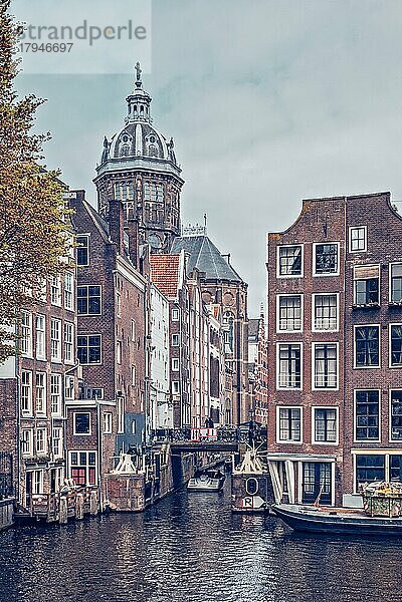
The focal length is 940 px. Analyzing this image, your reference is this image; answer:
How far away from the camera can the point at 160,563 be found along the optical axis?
43938 millimetres

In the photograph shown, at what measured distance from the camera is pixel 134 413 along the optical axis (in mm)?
75812

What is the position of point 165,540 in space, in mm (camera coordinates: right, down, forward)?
(-1946, 13074, 51531)

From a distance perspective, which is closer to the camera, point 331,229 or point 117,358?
point 331,229

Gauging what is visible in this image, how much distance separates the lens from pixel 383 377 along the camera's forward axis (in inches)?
2261

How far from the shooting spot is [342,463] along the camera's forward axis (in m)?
57.9

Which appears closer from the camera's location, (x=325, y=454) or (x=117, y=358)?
(x=325, y=454)

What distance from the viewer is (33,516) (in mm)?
55219

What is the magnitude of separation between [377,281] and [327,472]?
40.0 ft

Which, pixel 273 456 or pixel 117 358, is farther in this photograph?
pixel 117 358

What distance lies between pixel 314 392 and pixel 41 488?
18432mm

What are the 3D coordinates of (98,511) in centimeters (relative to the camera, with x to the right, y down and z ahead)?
(-683, 1409, 6322)

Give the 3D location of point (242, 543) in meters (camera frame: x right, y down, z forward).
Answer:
(2.22, 12.91, 50.25)

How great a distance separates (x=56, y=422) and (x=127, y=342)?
1223 cm

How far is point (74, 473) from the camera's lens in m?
65.1

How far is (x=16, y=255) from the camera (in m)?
40.9

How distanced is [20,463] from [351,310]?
2231 cm

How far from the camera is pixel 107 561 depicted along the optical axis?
43.9m

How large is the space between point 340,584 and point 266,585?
300cm

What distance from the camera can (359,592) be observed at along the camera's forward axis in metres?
37.3

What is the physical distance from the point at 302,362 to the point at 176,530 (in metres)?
13.0
